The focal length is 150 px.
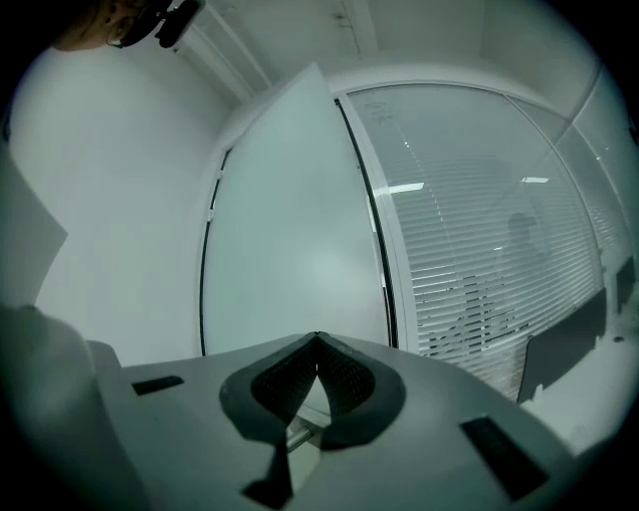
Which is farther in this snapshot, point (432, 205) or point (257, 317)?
point (257, 317)

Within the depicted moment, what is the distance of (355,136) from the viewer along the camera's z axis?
540 millimetres

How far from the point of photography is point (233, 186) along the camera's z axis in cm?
77.2

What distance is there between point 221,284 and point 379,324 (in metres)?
0.681

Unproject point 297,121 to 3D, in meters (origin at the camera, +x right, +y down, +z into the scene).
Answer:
(-0.130, -0.804, 0.730)

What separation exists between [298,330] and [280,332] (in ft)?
0.241

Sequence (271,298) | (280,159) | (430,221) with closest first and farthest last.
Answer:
(430,221) → (271,298) → (280,159)

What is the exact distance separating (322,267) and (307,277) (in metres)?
0.059

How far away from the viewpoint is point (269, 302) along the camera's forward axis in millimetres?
527

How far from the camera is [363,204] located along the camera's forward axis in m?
0.490

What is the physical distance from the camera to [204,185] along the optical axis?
868 mm

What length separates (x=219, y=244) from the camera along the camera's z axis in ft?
2.289

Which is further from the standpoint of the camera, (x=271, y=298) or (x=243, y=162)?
(x=243, y=162)

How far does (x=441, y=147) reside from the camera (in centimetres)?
41.7

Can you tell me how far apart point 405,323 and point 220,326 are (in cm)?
74.1

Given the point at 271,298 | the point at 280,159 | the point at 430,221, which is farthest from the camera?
the point at 280,159

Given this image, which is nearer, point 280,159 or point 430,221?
point 430,221

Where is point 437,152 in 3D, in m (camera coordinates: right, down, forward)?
(0.448, -0.395, 0.420)

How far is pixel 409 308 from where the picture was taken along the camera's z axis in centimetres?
35.2

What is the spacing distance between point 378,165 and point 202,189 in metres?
1.118

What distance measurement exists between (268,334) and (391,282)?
0.456 m

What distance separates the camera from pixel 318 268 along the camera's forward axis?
1.619 feet

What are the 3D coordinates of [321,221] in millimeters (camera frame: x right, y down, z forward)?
(5, -122, 528)
